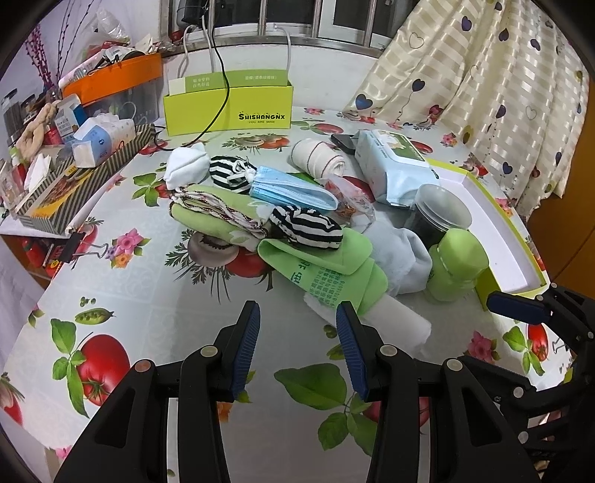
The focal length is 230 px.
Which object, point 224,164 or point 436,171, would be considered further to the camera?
point 436,171

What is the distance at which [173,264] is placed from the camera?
0.646 feet

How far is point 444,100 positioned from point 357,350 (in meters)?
0.728

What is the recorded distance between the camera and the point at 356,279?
0.164 metres

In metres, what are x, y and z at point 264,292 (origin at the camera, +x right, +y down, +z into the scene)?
(-0.026, 0.036, 0.187)

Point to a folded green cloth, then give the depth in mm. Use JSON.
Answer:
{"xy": [325, 272], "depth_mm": 171}

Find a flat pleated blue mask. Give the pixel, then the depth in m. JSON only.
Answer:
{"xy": [293, 191], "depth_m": 0.213}

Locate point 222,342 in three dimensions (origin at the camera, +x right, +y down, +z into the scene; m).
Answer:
(-0.030, 0.037, 0.084)

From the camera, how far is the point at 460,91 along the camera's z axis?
15.99 inches

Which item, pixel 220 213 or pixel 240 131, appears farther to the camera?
pixel 240 131

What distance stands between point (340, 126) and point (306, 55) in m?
0.231

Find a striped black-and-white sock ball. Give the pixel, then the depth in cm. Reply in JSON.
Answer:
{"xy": [307, 229], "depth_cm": 17.7}

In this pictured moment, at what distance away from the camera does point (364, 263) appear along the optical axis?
0.555 ft

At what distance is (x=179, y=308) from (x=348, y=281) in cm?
13.8

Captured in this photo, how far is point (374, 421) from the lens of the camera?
0.122 m

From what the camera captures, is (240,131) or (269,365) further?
(240,131)

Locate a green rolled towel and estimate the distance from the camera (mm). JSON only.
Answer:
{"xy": [208, 219], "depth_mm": 202}

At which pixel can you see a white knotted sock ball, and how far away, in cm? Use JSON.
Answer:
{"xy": [184, 165], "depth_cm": 23.8}

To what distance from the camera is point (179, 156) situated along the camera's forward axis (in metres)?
0.235

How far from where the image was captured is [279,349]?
0.157 meters

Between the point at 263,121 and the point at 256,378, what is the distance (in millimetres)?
451

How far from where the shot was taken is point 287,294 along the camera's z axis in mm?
188
